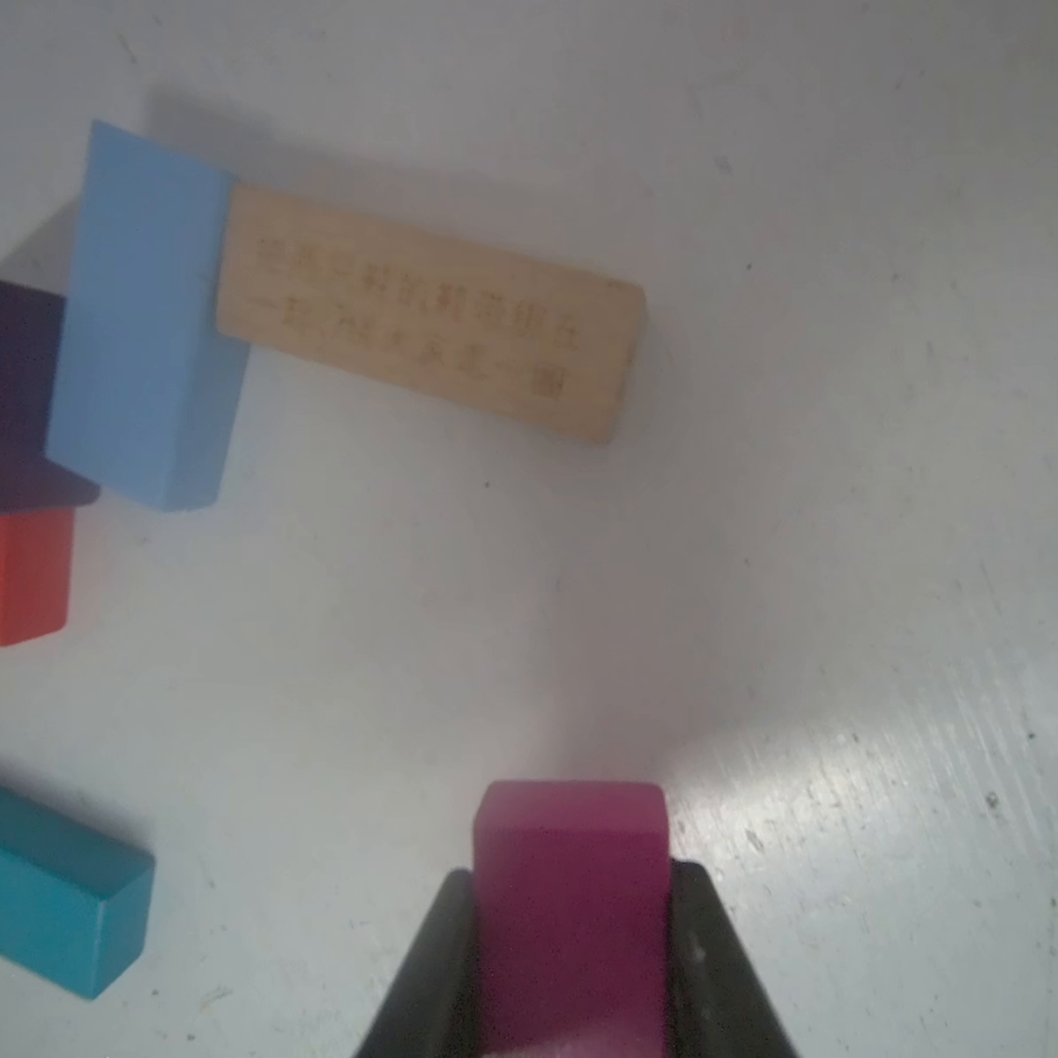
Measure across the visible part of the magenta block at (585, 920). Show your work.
Real size ≈ 2.4 cm
Opposite edges: (478, 920), (666, 920)
Size in the image = 666 − 478 = 188 px
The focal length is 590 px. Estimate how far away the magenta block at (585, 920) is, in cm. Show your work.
Distance = focal length × real size ÷ size in the image = 590 × 2.4 ÷ 188 = 7.5 cm
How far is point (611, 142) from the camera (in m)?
0.098
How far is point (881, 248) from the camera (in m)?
0.094
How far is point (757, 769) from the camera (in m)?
0.113
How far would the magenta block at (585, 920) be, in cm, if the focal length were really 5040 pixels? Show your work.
Distance = focal length × real size ÷ size in the image = 5040 × 2.4 ÷ 188 = 64.3 cm
